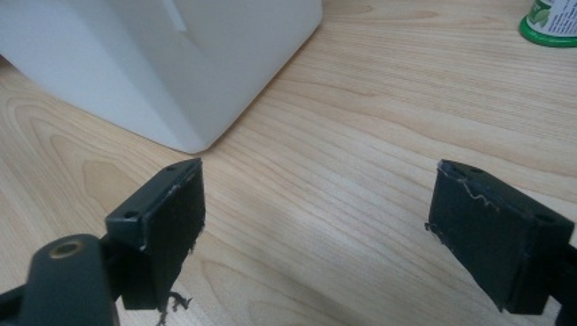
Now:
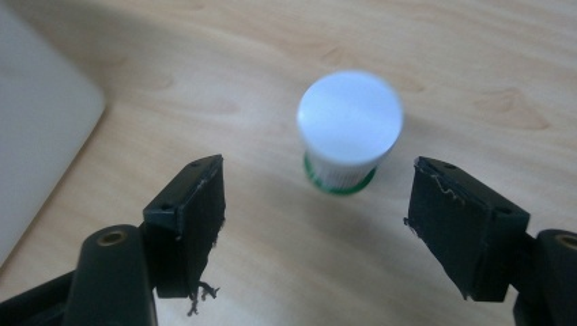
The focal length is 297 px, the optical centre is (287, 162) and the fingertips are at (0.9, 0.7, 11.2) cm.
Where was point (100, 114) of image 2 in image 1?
[315, 26]
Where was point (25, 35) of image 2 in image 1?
out of view
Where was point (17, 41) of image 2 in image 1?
out of view
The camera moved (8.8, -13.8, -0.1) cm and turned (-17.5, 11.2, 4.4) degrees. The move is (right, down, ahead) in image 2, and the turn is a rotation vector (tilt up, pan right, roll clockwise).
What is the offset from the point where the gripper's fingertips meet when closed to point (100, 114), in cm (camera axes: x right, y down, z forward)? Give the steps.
In image 1: (315, 26)
Lens distortion: small
With the camera's turn undone = (315, 26) rotated by (17.5, -11.2, -4.4) degrees = (239, -107)
Disparity in y = -107 − 114 = -221 px
Pixels from centre = -107 − 162 = -269 px
Depth = (focal length × move down − pixels from centre × move ahead) ÷ disparity = (297 × (-13.8) − (-269) × (-0.1)) ÷ (-221) = (-4098.6 − 26.9) ÷ (-221) = -4125.5 ÷ (-221) = 18.7 cm
Right of the camera ≈ -12.0 cm
Down from the camera ≈ -3.1 cm
From the fingertips = (right, down, depth) − fingertips = (-12.0, -3.1, 18.7) − (0.9, 0.7, 11.2) = (-12.9, -3.8, 7.5) cm
Between the fingers? no
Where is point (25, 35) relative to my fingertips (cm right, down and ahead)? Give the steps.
In image 1: out of view, so can't triangulate
Depth ≈ 13.1 cm
Right of the camera ≈ -11.7 cm
Down from the camera ≈ -5.7 cm
From the fingertips = (right, down, depth) − fingertips = (-11.7, -5.7, 13.1) − (0.9, 0.7, 11.2) = (-12.6, -6.4, 1.9) cm
Between the fingers? no
